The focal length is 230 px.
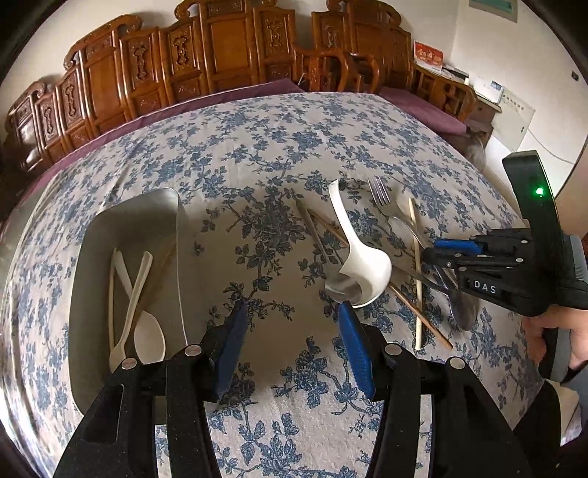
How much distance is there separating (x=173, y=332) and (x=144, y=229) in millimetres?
127

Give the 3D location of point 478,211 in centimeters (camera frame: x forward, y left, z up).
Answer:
(27.1, -29.8, 6.2)

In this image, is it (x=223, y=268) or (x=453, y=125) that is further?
(x=453, y=125)

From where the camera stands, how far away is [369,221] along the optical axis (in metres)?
0.247

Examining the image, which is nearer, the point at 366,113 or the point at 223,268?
the point at 223,268

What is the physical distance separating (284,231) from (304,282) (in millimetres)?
61

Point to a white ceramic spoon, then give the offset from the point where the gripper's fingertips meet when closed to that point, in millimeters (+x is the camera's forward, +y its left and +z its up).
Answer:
(363,265), offset (65, -63, 21)

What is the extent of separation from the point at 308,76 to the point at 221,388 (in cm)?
113.8

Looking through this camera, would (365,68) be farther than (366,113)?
Yes

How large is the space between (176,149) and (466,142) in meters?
1.359

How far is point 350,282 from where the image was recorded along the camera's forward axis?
0.193m

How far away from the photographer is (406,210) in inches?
10.26

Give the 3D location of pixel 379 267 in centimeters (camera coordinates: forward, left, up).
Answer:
(17.9, -7.1, -1.4)

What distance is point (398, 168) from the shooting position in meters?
0.313

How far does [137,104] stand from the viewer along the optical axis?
30.63 inches

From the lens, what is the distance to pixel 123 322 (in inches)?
6.59

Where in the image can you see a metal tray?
(172,220)

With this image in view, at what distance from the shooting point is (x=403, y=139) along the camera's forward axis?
38.1cm

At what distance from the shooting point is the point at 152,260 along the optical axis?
208 mm
